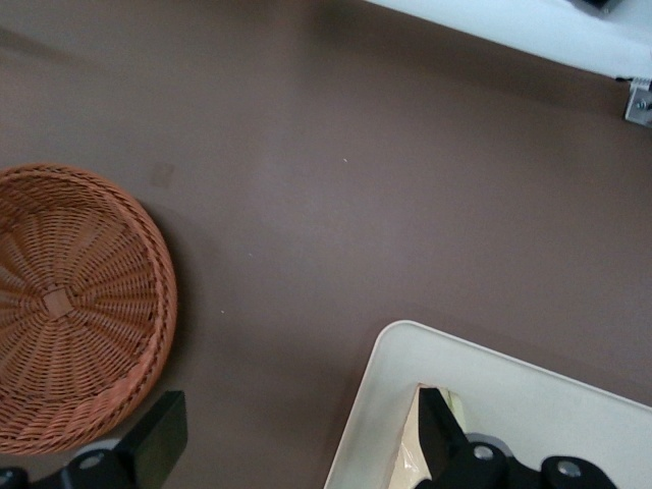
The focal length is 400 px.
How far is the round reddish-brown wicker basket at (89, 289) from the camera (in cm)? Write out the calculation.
Actual span ≈ 27.0 cm
Opposite edges: (88, 172), (88, 440)
Apparent span = 440 − 172 = 268 px
Depth = focal length × actual span ÷ apparent span = 400 × 27.0 ÷ 268 = 40.3 cm
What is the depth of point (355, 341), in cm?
43.9
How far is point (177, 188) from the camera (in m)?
0.462
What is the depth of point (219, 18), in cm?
47.8
